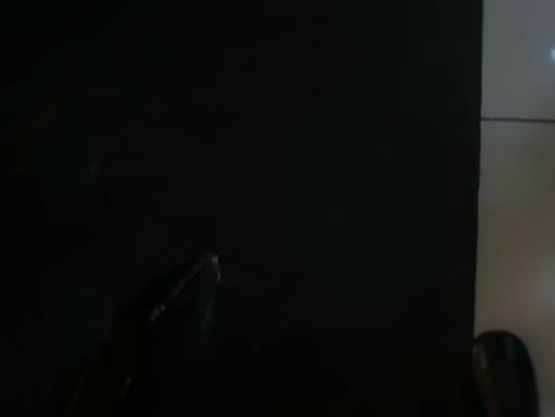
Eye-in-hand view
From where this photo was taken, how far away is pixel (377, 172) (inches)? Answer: Roughly 23.9 inches from the viewpoint.
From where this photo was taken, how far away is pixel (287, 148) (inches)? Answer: Roughly 24.6 inches from the viewpoint.
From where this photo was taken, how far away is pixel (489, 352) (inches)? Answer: Roughly 22.8 inches from the viewpoint.
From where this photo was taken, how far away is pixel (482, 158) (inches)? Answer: Roughly 23.5 inches from the viewpoint.
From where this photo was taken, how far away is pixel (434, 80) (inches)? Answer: Roughly 23.9 inches from the viewpoint.
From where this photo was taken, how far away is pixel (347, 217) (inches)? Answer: Roughly 24.0 inches from the viewpoint.
